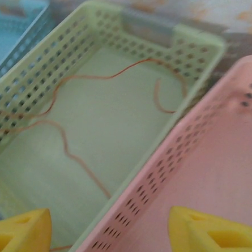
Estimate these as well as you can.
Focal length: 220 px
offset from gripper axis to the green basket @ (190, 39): Right 92mm, up 60mm.
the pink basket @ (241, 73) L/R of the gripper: Right.
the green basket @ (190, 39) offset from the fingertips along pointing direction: 199mm.
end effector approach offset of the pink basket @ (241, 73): 163mm.
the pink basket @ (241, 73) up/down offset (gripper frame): Up 29mm.
